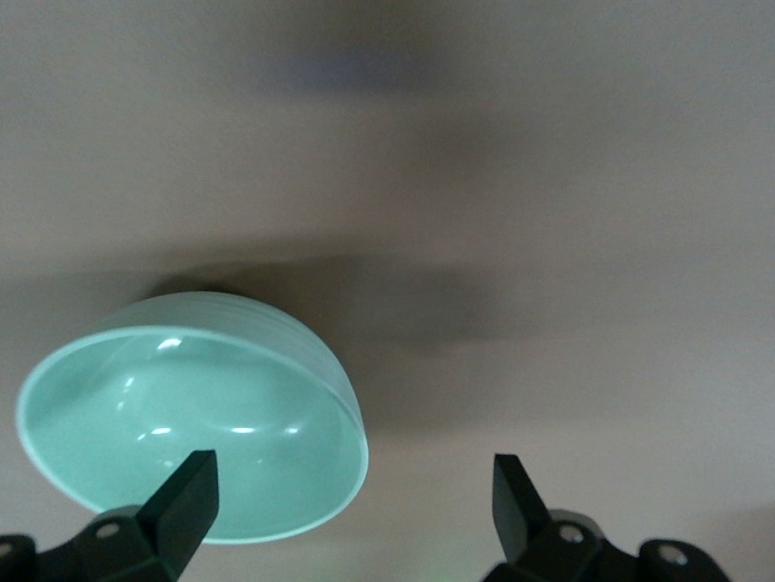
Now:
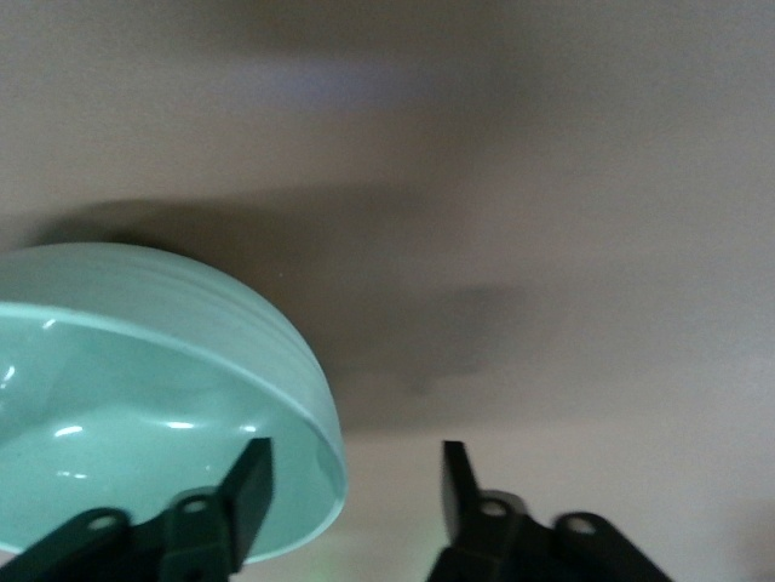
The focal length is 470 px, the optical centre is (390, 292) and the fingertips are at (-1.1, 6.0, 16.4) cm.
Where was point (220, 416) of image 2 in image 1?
[272, 421]
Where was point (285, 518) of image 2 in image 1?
[311, 494]
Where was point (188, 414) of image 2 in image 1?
[245, 419]
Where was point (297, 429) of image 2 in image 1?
[327, 413]
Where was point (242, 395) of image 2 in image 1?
[287, 404]
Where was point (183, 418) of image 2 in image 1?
[241, 423]
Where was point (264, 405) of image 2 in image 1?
[304, 411]
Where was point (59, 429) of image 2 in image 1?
[158, 429]
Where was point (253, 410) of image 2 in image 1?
[296, 415]
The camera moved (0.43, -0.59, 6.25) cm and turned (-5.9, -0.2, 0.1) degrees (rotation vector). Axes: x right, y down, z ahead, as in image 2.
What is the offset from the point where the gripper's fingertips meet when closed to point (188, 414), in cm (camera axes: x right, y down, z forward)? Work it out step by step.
Match in image 1: (245, 419)
Lens distortion: small
Without the rotation = (245, 419) rotated by (5.9, 0.2, -0.1) degrees = (250, 368)
Disparity in x = 250 − 188 = 62 px
Pixels from centre = 250 − 390 = -140 px
Depth = (focal length × move right − pixels from centre × move ahead) / disparity = (470 × 0.43 − (-140) × 6.25) / 62 = (202.1 − (-875)) / 62 = 1077.1 / 62 = 17.4 cm
Right of the camera = (x − centre x) × depth / focal length = (188 − 390) × 17.4 / 470 = -7.5 cm
Down from the camera = (y − centre y) × depth / focal length = (414 − 292) × 17.4 / 470 = 4.5 cm
From the fingertips = (right, down, depth) − fingertips = (-7.5, 4.5, 17.4) − (-1.1, 6.0, 16.4) = (-6.4, -1.5, 1.0) cm
Would closing now pinch that exact spot? no
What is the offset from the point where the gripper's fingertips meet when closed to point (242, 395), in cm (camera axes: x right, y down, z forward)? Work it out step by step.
Match in image 1: (287, 404)
Lens distortion: small
Without the rotation = (287, 404) rotated by (5.9, 0.2, -0.1) degrees = (291, 354)
Disparity in x = 291 − 242 = 49 px
Pixels from centre = 291 − 390 = -99 px
Depth = (focal length × move right − pixels from centre × move ahead) / disparity = (470 × 0.43 − (-99) × 6.25) / 49 = (202.1 − (-618.75)) / 49 = 820.85 / 49 = 16.8 cm
Right of the camera = (x − centre x) × depth / focal length = (242 − 390) × 16.8 / 470 = -5.3 cm
Down from the camera = (y − centre y) × depth / focal length = (395 − 292) × 16.8 / 470 = 3.7 cm
From the fingertips = (right, down, depth) − fingertips = (-5.3, 3.7, 16.8) − (-1.1, 6.0, 16.4) = (-4.2, -2.3, 0.4) cm
Would closing now pinch that exact spot? no
